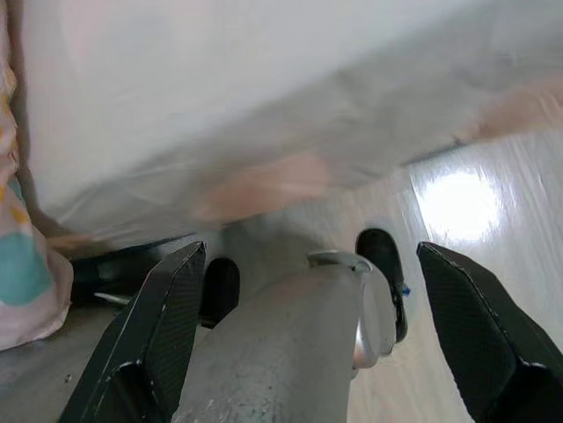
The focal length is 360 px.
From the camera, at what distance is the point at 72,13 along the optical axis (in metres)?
0.231

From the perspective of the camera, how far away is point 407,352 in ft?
1.985

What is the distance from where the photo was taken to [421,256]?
0.111 metres

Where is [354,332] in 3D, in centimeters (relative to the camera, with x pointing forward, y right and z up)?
(21.5, 4.5, -7.7)

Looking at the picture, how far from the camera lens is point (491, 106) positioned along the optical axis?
26.9 cm

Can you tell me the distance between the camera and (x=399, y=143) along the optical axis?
300 mm

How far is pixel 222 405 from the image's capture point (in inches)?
4.55

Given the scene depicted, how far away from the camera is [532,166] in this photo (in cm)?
56.4

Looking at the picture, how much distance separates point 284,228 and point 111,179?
41.3 cm

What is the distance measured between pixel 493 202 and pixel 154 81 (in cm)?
56.0

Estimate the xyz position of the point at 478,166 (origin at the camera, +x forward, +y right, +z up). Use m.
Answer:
(0.579, 0.326, 0.064)

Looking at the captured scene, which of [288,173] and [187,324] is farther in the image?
[288,173]

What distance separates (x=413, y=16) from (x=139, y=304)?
17.4 cm

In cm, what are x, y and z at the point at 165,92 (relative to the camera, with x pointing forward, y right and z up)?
(20.8, -6.8, 6.7)

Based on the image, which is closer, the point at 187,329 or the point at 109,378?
the point at 109,378

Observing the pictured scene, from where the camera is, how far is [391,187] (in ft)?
1.982

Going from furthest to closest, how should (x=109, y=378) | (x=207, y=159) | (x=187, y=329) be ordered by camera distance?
(x=207, y=159), (x=187, y=329), (x=109, y=378)

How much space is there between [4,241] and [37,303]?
0.062 meters

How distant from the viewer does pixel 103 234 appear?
339mm

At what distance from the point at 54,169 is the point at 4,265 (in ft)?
0.282

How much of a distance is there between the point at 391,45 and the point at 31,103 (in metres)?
0.238

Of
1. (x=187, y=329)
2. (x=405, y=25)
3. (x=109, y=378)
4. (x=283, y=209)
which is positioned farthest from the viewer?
(x=283, y=209)

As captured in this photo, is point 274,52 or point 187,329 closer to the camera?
point 187,329
